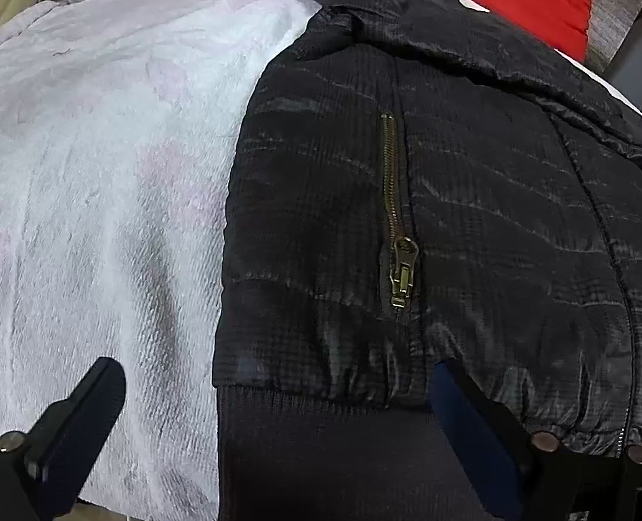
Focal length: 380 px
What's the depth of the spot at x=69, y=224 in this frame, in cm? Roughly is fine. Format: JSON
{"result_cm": 17}
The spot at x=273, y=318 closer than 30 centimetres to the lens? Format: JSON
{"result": true}
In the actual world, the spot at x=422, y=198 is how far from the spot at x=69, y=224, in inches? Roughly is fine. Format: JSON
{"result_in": 7}
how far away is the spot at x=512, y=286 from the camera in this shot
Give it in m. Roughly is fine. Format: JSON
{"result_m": 0.17}
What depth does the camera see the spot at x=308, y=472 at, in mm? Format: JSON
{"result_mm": 110}
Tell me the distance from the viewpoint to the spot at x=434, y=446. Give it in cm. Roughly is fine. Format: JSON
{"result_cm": 12}
